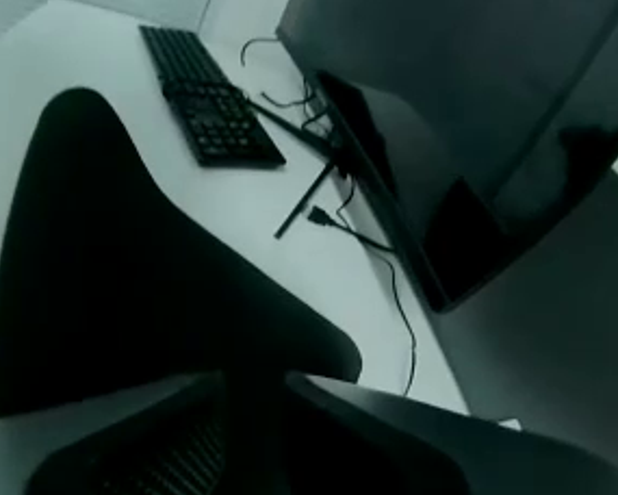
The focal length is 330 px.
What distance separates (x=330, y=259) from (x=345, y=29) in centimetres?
29.8

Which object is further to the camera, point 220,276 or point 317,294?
point 317,294

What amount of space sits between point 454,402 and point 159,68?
607 mm

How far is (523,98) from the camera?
19.3cm

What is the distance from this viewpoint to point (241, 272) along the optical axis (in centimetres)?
29.3

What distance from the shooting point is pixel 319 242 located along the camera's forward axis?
38.8 cm

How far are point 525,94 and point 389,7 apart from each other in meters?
0.207

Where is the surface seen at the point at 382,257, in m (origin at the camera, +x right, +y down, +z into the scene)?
(0.097, 0.013, 0.432)

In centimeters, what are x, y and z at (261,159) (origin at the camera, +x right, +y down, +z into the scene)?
(-5.9, -11.2, 40.4)

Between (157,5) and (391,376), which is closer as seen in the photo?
(391,376)

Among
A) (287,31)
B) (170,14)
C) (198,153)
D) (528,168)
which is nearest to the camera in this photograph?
(528,168)

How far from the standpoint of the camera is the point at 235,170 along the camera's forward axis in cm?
38.8

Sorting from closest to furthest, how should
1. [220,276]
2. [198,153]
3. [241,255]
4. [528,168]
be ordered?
[528,168] → [220,276] → [241,255] → [198,153]

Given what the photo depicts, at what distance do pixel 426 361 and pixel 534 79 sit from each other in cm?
28.9

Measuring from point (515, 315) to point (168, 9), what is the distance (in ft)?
2.810

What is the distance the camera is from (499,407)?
0.296 meters

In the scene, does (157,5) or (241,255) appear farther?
(157,5)

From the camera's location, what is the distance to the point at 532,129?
189 mm

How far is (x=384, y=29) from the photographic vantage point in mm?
315

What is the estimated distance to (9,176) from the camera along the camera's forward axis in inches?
8.17

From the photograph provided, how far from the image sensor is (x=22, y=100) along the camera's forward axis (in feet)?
0.877

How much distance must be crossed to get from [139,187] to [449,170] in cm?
27.4

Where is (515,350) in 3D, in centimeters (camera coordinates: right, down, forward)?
(19.8, 9.9, 29.2)
